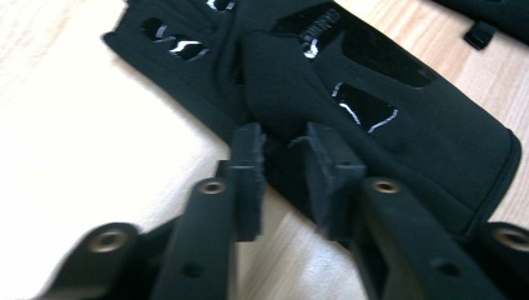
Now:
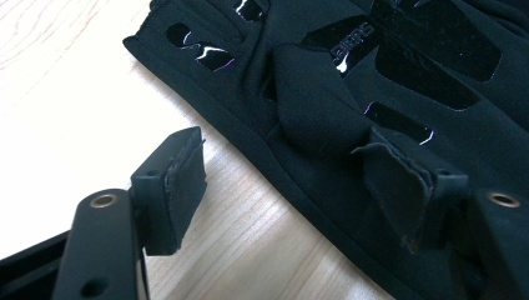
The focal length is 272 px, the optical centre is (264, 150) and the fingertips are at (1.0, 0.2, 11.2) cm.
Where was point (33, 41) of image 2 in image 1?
[11, 49]
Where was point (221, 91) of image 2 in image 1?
[195, 80]
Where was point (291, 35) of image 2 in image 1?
[261, 23]
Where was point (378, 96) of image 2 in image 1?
[345, 77]
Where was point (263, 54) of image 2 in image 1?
[234, 42]
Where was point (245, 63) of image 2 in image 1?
[216, 52]
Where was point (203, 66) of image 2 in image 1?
[178, 57]
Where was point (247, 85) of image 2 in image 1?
[219, 73]
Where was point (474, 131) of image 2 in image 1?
[432, 107]
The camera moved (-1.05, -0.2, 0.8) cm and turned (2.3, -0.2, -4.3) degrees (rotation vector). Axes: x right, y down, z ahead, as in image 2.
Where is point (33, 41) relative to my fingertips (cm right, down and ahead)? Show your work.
Same point in image 1: (11, 49)
Lens distortion: small
Without the rotation = (11, 49) rotated by (-2.3, 0.2, 4.3) degrees = (24, 43)
Disparity in x = 24 - 33 = -9 px, too small to triangulate
Depth: about 11.9 cm
Right of the camera = (x - centre x) * depth / focal length = (33 - 264) * 11.9 / 272 = -10.1 cm
Down from the camera = (y - centre y) * depth / focal length = (41 - 150) * 11.9 / 272 = -4.8 cm
From the fingertips = (right, down, depth) - fingertips = (-10.1, -4.8, 11.9) - (1.0, 0.2, 11.2) = (-11.1, -5.0, 0.7) cm
Would the fingertips close on that exact spot? no
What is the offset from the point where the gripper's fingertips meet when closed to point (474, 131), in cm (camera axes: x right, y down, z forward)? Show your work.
Same point in image 1: (432, 107)
Lens distortion: small
Without the rotation = (432, 107) rotated by (-2.3, 0.2, 4.3) degrees = (435, 131)
Disparity in x = 435 - 474 = -39 px
Pixels from centre = 435 - 264 = 171 px
Depth = (focal length * move right - pixels from centre * move ahead) / disparity = (272 * (-1.05) - 171 * 0.8) / (-39) = (-285.6 - 136.8) / (-39) = -422.4 / (-39) = 10.8 cm
Right of the camera = (x - centre x) * depth / focal length = (474 - 264) * 10.8 / 272 = 8.3 cm
Down from the camera = (y - centre y) * depth / focal length = (131 - 150) * 10.8 / 272 = -0.8 cm
From the fingertips = (right, down, depth) - fingertips = (8.3, -0.8, 10.8) - (1.0, 0.2, 11.2) = (7.3, -1.0, -0.4) cm
Would the fingertips close on that exact spot? no
